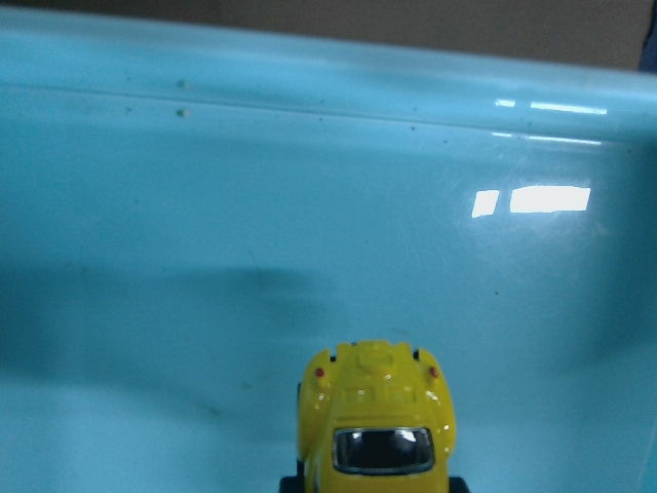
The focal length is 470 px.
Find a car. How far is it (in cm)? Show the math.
Pixel: (377, 421)
Opposite edges: (298, 416), (454, 416)
Apparent size = 454 - 298 = 156 px
True size ~ 4.2 cm
Distance = focal length * true size / apparent size = 470 * 4.2 / 156 = 12.7 cm
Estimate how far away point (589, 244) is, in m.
0.200
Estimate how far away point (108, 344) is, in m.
0.194
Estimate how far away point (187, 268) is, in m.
0.189
